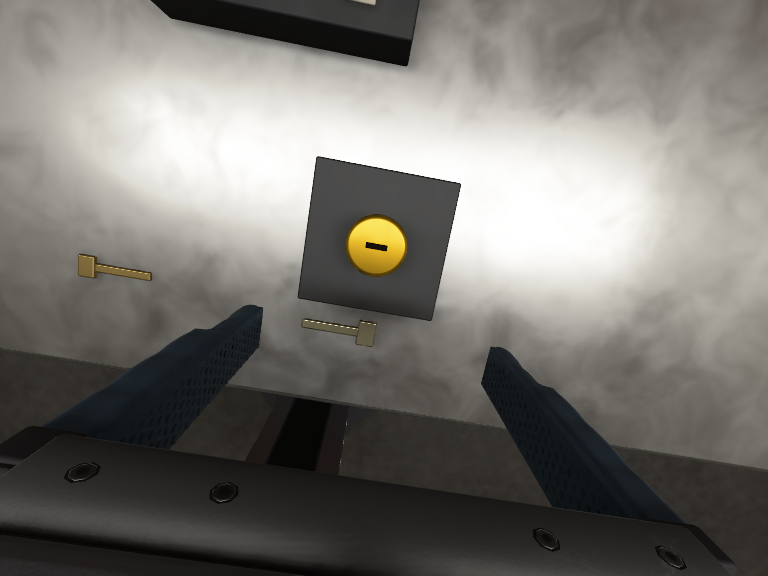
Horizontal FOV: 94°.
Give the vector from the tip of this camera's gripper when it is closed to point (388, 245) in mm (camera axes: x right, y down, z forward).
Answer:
(9, -68, 90)

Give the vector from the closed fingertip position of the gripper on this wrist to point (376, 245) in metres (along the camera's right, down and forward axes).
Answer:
(-0.001, -0.068, 0.088)

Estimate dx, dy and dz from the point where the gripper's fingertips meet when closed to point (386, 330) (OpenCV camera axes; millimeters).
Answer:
(7, 9, 152)

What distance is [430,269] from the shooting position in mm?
334

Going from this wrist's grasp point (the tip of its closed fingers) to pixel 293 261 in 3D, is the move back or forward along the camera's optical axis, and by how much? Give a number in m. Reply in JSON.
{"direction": "forward", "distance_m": 0.136}

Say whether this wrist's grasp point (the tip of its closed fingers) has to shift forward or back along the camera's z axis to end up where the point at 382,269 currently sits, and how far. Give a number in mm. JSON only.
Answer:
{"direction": "forward", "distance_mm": 94}

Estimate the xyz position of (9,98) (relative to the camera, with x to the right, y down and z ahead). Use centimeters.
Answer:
(-32.1, -16.3, 31.0)

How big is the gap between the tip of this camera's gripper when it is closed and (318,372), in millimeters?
180

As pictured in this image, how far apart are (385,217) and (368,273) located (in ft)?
0.157

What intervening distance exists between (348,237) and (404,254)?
48 mm

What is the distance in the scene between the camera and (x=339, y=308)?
352 mm

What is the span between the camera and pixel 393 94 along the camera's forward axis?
0.312 m

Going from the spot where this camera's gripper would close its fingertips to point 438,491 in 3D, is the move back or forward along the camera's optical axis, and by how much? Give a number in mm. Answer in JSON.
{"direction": "back", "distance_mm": 133}

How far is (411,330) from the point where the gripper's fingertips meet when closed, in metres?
0.156

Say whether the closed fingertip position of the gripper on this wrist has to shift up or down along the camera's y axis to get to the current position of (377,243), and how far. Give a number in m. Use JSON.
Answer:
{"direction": "up", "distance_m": 0.070}

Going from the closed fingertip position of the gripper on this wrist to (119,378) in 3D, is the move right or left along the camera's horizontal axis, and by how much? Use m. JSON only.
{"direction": "left", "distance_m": 0.075}

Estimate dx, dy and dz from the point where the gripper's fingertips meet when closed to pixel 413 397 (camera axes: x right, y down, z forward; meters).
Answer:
(0.036, 0.080, 0.167)

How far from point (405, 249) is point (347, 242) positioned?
0.157ft

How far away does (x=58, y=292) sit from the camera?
346 millimetres

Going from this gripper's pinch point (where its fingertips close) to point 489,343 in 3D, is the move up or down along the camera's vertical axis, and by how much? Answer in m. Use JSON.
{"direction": "down", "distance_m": 0.022}
